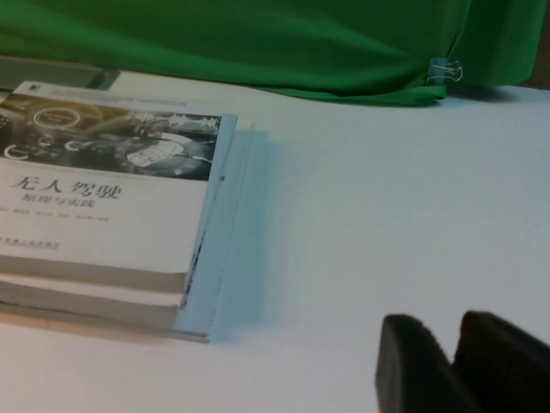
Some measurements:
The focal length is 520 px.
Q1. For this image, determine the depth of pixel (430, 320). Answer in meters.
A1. 0.313 m, roughly.

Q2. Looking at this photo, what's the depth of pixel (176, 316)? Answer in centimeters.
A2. The camera is 29.4 cm from pixel (176, 316).

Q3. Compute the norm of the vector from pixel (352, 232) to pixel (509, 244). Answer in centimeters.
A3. approx 11.1 cm

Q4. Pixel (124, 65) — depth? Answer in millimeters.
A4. The camera is 605 mm from pixel (124, 65).

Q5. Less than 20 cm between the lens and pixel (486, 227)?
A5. No.

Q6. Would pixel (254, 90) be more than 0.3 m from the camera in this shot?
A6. Yes.

